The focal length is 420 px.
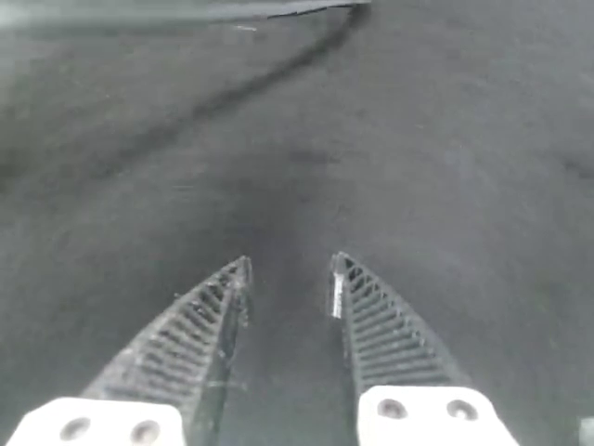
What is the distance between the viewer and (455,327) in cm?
14.7

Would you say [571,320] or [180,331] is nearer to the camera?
[180,331]

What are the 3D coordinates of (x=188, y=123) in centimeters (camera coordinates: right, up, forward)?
(-3.7, 3.4, 15.3)

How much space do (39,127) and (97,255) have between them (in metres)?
0.050

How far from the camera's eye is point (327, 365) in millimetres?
142

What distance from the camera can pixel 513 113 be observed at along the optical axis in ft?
0.536

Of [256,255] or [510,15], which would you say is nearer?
[256,255]

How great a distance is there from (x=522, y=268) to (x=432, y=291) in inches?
1.38

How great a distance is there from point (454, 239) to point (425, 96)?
2.19 inches

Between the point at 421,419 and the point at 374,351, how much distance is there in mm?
21

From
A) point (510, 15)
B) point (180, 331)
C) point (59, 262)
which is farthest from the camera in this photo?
point (510, 15)

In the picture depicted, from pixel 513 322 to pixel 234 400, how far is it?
0.100 metres

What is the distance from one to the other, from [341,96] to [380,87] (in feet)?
0.052

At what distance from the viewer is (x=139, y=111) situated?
15.2 cm

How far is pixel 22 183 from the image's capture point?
0.145 m

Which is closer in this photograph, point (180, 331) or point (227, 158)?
point (180, 331)

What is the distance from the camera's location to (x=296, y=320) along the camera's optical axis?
144 millimetres

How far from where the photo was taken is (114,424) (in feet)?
0.238

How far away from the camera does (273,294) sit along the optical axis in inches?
5.70

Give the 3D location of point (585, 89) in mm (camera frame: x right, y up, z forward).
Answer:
(117, 51, 168)

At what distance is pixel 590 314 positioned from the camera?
152 millimetres

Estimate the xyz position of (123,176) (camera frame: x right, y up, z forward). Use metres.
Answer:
(-0.059, 0.014, 0.148)

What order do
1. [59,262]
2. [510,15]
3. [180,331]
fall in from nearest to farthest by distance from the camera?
[180,331], [59,262], [510,15]
